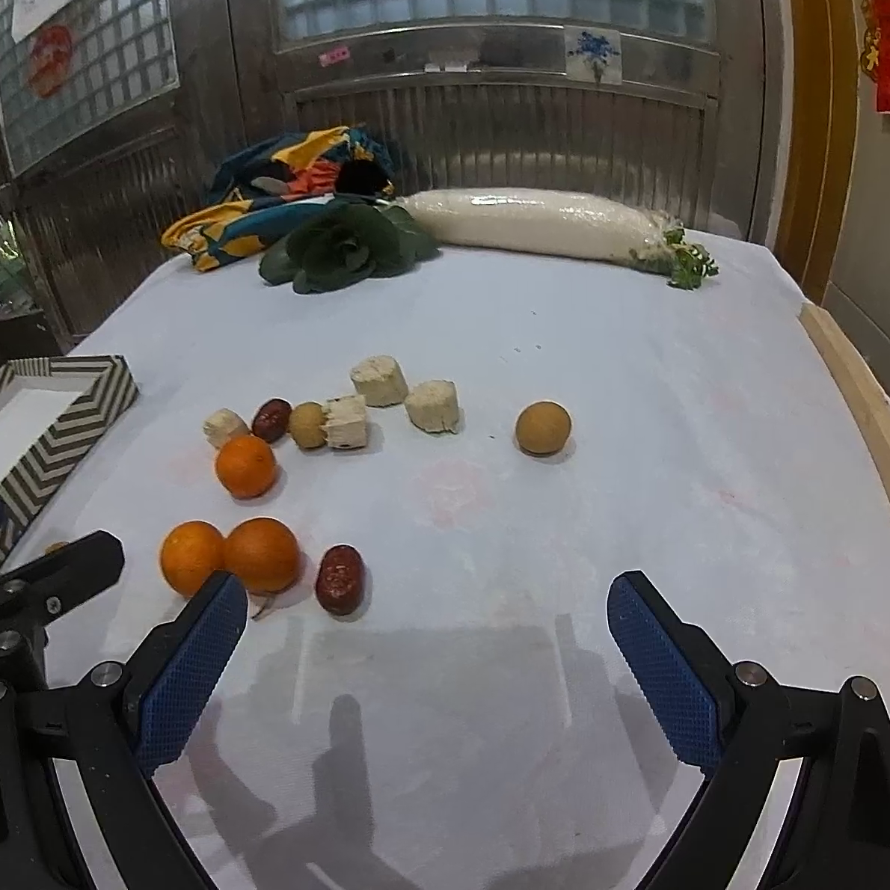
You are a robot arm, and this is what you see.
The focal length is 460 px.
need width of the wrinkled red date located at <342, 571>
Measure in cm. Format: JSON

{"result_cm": 1.9}

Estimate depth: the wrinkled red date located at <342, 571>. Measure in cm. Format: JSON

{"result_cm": 17.5}

